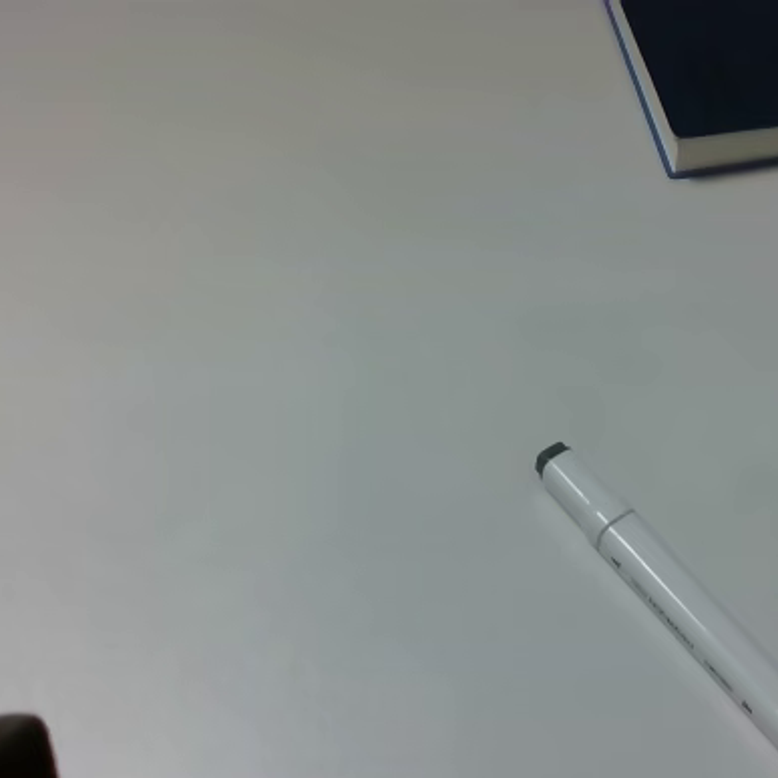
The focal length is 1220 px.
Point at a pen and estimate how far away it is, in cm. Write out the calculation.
Pixel: (714, 636)
Opposite edges: (691, 656), (732, 620)
Size in the image = sqrt((732 - 691)^2 + (656 - 620)^2) = 55 px
True size: about 1.7 cm
Depth = focal length * true size / size in the image = 1220 * 1.7 / 55 = 37.7 cm
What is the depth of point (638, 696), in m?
0.38
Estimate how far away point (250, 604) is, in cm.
40.1
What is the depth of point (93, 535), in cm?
41.5
